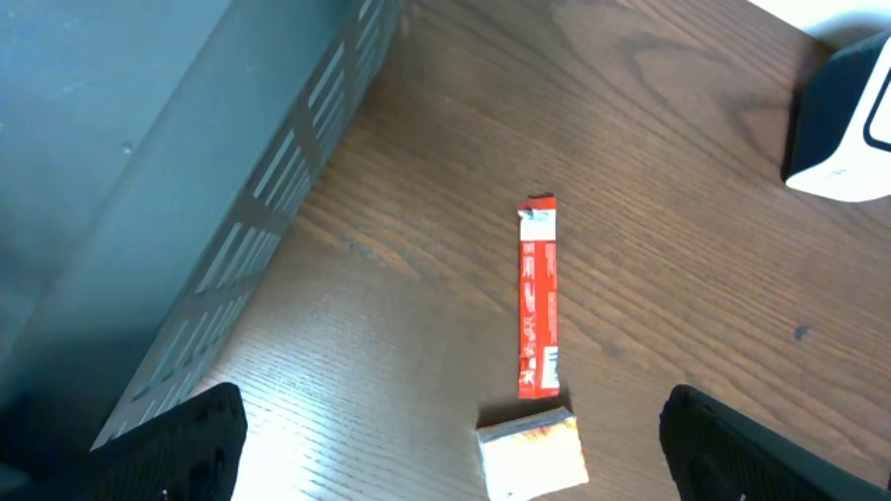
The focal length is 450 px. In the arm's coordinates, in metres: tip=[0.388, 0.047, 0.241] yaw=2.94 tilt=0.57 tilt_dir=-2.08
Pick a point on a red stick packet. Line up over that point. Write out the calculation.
Red stick packet: pixel (539, 382)
Spot straight below the gripper: (382, 321)
Error right in the image ≈ 0.122 m
Error up in the image ≈ -0.046 m
Image right, in the arm's axes = (cos(yaw), sin(yaw)) = (cos(2.94), sin(2.94)) = (-0.980, 0.200)
Image up, in the arm's axes = (-sin(yaw), cos(yaw)) = (-0.200, -0.980)
Move = error right · image right + error up · image up = 0.122 · (-0.980, 0.200) + (-0.046) · (-0.200, -0.980) = (-0.110, 0.069) m
Target = tip + move = (0.388, 0.047) + (-0.110, 0.069) = (0.278, 0.116) m
Distance to move = √((-0.110)² + 0.069²) = 0.130 m
Already lined up (within 0.02 m)? 0.130 ≥ 0.02, so no
